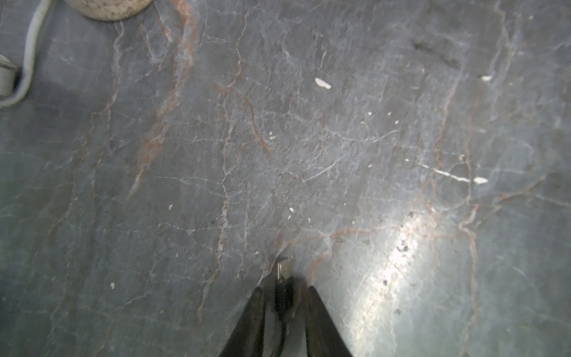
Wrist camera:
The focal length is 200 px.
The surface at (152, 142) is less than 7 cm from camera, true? Nope
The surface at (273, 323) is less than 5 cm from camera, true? Nope
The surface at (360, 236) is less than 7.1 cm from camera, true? Nope
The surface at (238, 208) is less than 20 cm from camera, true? Yep
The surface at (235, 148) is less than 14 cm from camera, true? Yep
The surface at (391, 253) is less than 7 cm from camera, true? Nope
